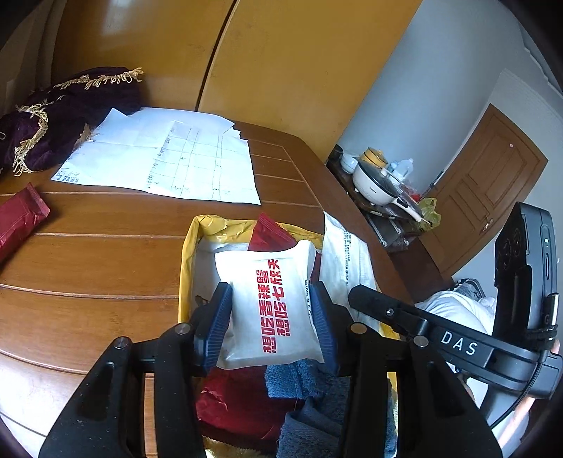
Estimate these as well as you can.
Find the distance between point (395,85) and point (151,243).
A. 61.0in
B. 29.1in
A
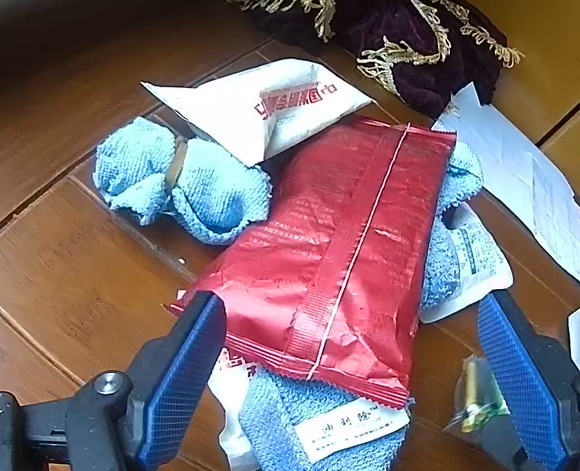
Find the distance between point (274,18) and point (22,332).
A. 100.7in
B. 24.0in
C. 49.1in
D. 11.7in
D
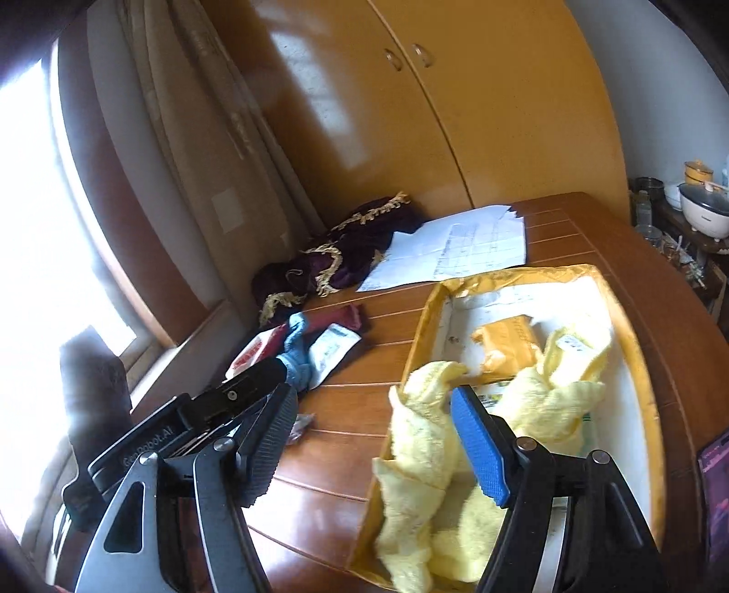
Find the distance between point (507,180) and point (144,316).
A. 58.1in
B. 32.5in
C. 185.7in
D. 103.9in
B
